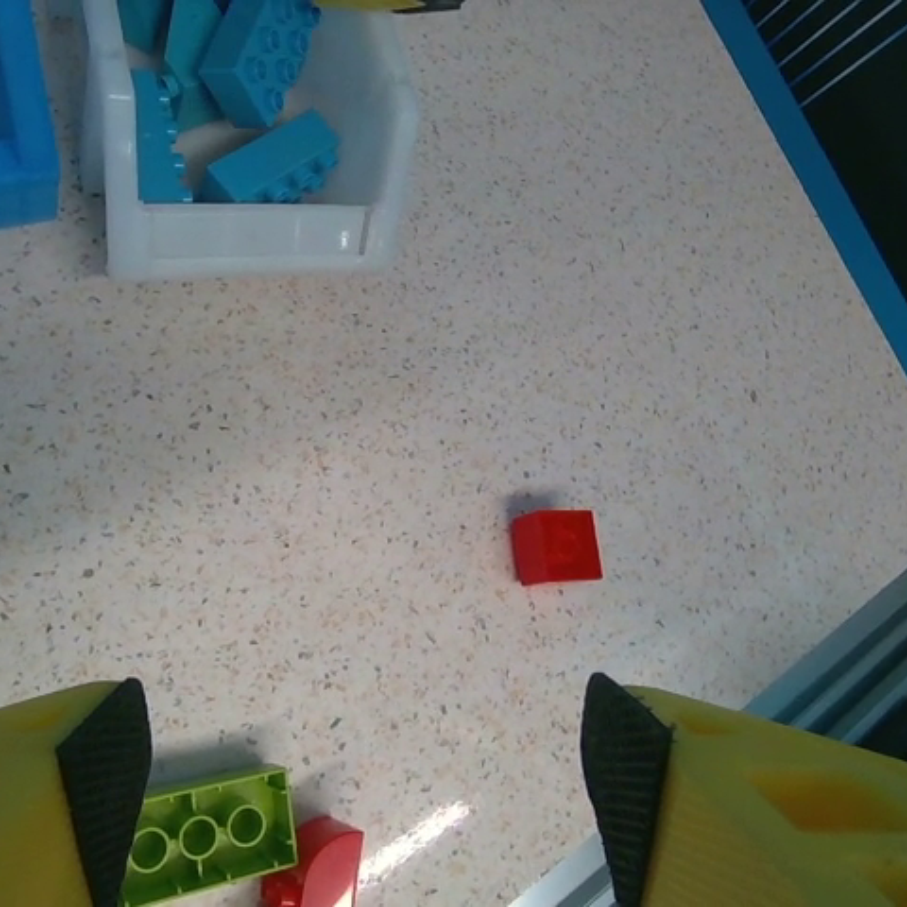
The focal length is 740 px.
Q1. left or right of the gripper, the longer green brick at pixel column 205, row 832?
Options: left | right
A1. left

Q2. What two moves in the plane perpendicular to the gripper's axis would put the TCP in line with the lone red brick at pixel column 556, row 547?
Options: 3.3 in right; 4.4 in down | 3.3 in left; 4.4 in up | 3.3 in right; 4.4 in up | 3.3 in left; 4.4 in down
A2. 3.3 in right; 4.4 in down

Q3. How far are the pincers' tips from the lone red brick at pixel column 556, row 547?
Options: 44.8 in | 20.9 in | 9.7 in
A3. 9.7 in

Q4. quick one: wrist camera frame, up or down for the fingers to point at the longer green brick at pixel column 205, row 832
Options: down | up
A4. down

